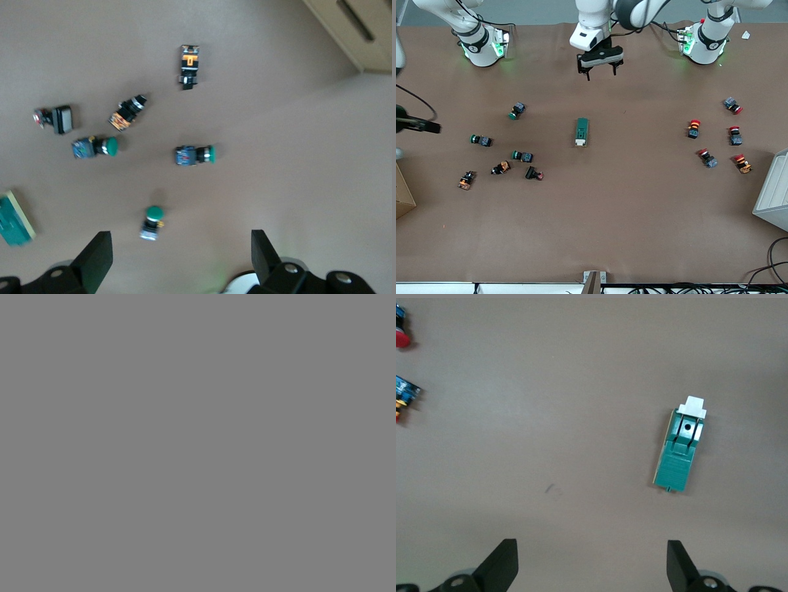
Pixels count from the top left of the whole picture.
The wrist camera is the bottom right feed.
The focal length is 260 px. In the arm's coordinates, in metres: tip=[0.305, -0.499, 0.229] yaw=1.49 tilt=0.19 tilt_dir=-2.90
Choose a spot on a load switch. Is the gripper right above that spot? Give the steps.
Load switch: pixel (679, 451)
Going straight down, the gripper lands at: (611, 511)
Gap right in the image ≈ 0.103 m
Gap up in the image ≈ 0.088 m
Image right, in the arm's axes = (cos(yaw), sin(yaw)) = (cos(1.49), sin(1.49)) = (0.081, 0.997)
Image up, in the arm's axes = (-sin(yaw), cos(yaw)) = (-0.997, 0.081)
Move = gap right × image right + gap up × image up = 0.103 × (0.081, 0.997) + 0.088 × (-0.997, 0.081) = (-0.079, 0.110) m
Target = tip + move = (0.305, -0.499) + (-0.079, 0.110) = (0.226, -0.389) m
Distance to move = √((-0.079)² + 0.110²) = 0.135 m
Lined up (within 0.02 m)? 0.135 ≥ 0.02, so no
